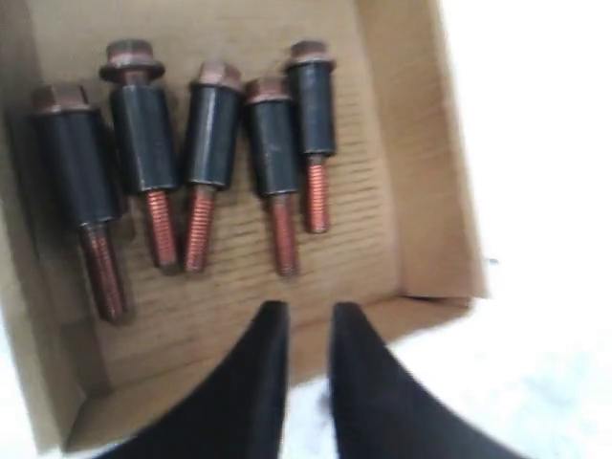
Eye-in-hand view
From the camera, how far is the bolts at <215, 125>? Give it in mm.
188 mm

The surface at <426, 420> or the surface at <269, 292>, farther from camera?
the surface at <269, 292>

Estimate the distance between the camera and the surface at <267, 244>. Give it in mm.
214 mm

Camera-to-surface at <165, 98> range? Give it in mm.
197 mm

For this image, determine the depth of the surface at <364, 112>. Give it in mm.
229 mm

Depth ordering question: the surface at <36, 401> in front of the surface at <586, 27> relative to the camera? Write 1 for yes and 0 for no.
1

